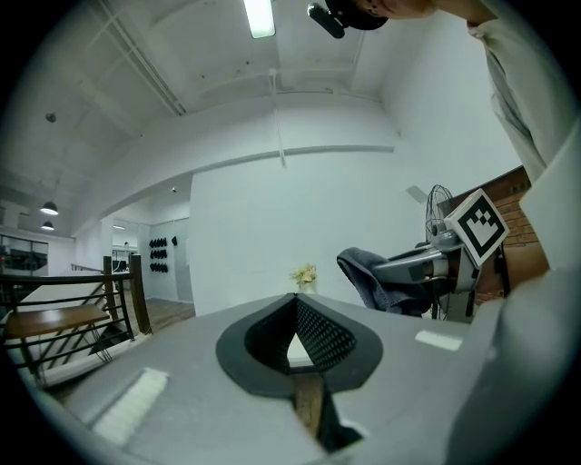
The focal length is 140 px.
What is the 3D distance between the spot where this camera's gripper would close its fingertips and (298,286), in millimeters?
1023

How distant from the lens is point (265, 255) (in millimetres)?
1098

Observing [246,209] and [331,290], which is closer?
[331,290]

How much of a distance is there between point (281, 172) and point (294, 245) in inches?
26.77

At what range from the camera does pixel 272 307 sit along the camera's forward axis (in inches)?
3.29

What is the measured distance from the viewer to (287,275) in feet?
3.507

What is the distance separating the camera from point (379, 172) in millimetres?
1186

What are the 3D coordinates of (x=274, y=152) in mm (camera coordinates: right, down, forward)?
(-170, -746, 1191)

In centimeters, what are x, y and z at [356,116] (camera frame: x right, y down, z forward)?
(74.0, -132.5, 123.4)

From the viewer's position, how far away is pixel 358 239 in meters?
1.096

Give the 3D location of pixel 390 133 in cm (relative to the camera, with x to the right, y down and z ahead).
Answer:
(115.2, -114.6, 119.8)

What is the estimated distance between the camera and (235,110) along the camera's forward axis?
1.309 metres

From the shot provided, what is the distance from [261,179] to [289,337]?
1.269 meters

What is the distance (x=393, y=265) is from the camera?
0.156 m

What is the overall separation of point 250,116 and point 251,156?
24.32 inches

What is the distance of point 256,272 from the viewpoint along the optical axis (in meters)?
1.080

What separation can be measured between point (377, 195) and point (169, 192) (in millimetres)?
4328

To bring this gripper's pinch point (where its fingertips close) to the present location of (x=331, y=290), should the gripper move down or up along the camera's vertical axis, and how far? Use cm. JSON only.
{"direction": "down", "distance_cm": 43.2}

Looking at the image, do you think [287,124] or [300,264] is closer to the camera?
[300,264]

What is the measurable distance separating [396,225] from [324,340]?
1.408 metres

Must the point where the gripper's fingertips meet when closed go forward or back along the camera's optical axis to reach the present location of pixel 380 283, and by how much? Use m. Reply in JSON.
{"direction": "forward", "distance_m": 0.055}

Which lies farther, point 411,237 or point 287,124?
point 287,124

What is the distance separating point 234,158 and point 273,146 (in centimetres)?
39.8

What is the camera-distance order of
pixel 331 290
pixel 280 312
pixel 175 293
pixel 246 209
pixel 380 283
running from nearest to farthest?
pixel 280 312, pixel 380 283, pixel 331 290, pixel 246 209, pixel 175 293

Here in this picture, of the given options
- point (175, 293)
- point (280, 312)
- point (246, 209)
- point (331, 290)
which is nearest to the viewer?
point (280, 312)

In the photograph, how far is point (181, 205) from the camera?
3.105m

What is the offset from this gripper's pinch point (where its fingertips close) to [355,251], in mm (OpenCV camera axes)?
(90, -21, 91)
